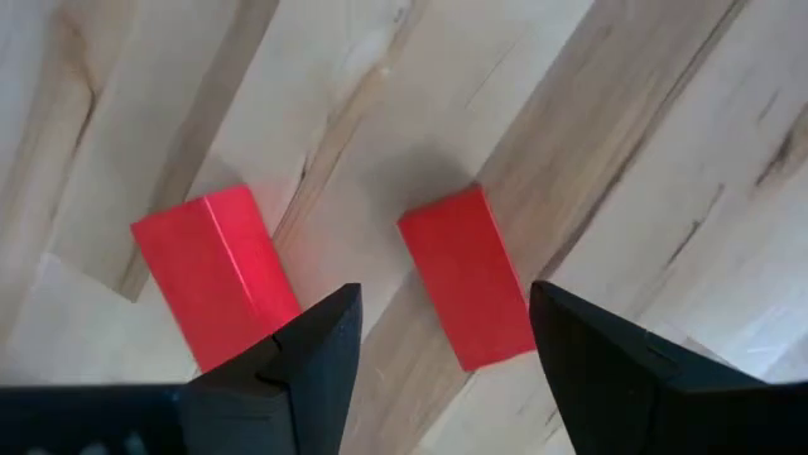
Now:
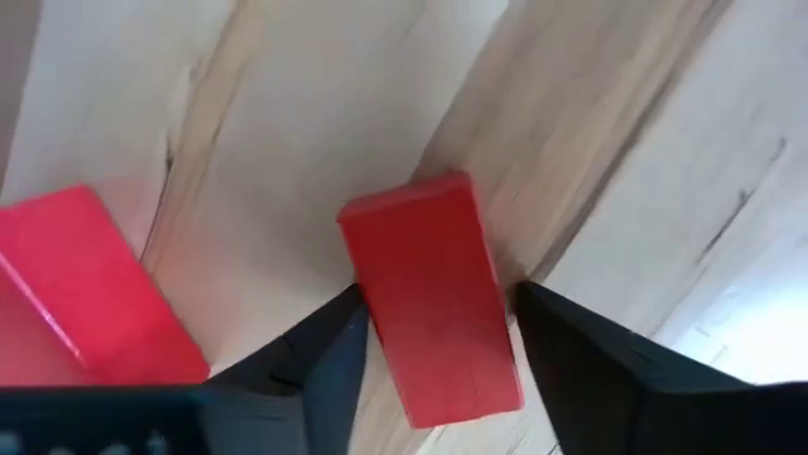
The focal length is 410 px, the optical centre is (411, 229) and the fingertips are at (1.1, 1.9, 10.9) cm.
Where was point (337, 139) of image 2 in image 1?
[416, 164]
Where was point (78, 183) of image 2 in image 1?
[241, 184]
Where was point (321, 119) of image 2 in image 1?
[408, 150]
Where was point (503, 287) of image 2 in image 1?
[520, 276]
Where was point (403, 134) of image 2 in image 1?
[462, 160]
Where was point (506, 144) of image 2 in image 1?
[532, 172]
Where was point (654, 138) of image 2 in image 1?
[631, 179]
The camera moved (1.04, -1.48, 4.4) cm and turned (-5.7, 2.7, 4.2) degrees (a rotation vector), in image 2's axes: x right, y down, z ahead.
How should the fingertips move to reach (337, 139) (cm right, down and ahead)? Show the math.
Match in image 1: (416, 164)
Lens distortion: small
Without the rotation = (416, 164) rotated by (5.7, -2.7, -4.2) degrees = (390, 122)
Parallax in x = 390 − 337 = 53 px
Pixels from centre = 390 − 411 = -21 px
Depth = (focal length × move right − pixels from centre × move ahead) / parallax = (410 × 1.04 − (-21) × 4.4) / 53 = (426.4 − (-92.4)) / 53 = 518.8 / 53 = 9.8 cm
Right of the camera = (x − centre x) × depth / focal length = (337 − 411) × 9.8 / 410 = -1.8 cm
Down from the camera = (y − centre y) × depth / focal length = (139 − 229) × 9.8 / 410 = -2.2 cm
From the fingertips = (right, down, depth) − fingertips = (-1.8, -2.2, 9.8) − (1.1, 1.9, 10.9) = (-2.9, -4.1, -1.1) cm
Between the fingers? no
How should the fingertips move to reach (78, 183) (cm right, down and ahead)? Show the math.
Match in image 1: (241, 184)
Lens distortion: small
Without the rotation = (241, 184) rotated by (5.7, -2.7, -4.2) degrees = (211, 155)
Parallax in x = 211 − 78 = 133 px
Pixels from centre = 211 − 411 = -200 px
Depth = (focal length × move right − pixels from centre × move ahead) / parallax = (410 × 1.04 − (-200) × 4.4) / 133 = (426.4 − (-880)) / 133 = 1306.4 / 133 = 9.8 cm
Right of the camera = (x − centre x) × depth / focal length = (78 − 411) × 9.8 / 410 = -8.0 cm
Down from the camera = (y − centre y) × depth / focal length = (183 − 229) × 9.8 / 410 = -1.1 cm
From the fingertips = (right, down, depth) − fingertips = (-8.0, -1.1, 9.8) − (1.1, 1.9, 10.9) = (-9.1, -3.0, -1.1) cm
Between the fingers? no
